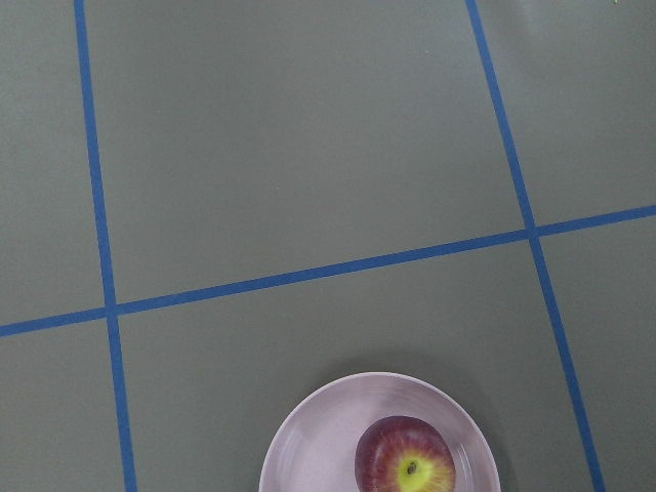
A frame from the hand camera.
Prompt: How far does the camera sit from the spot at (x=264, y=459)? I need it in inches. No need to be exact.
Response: I'd say 15 in.

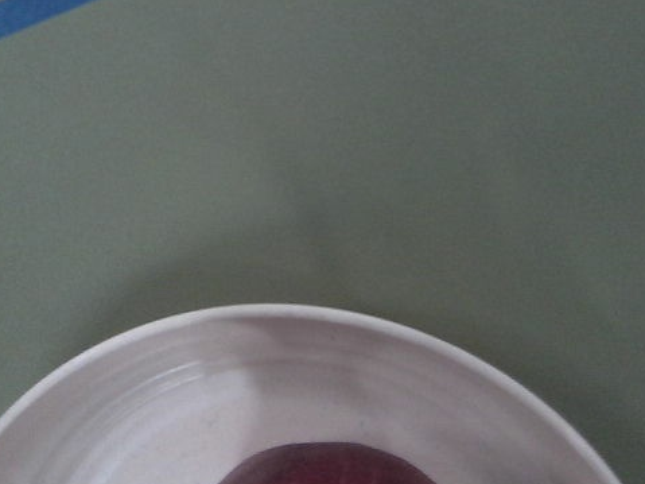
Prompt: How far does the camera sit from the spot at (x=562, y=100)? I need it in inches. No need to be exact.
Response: I'd say 7 in.

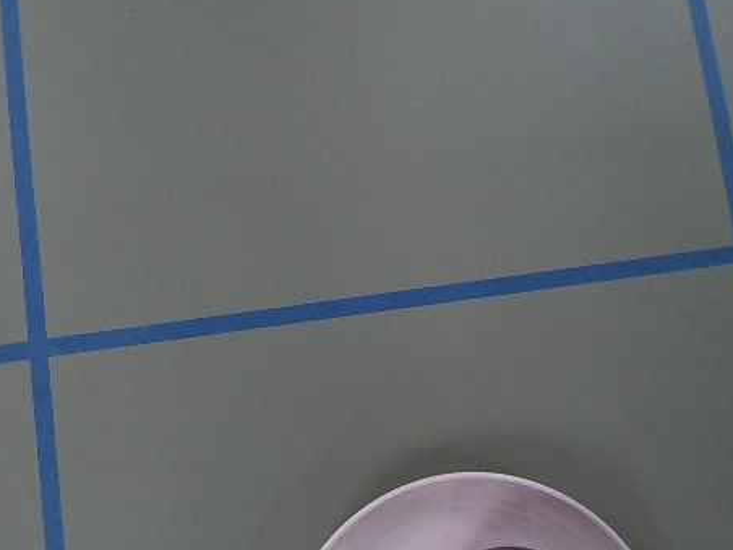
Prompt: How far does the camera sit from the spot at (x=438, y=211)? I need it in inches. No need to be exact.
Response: I'd say 17 in.

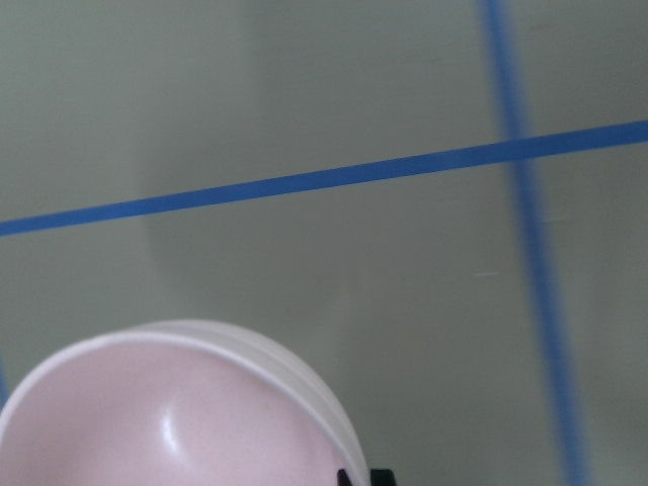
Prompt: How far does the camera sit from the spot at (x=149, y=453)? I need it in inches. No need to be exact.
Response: I'd say 8 in.

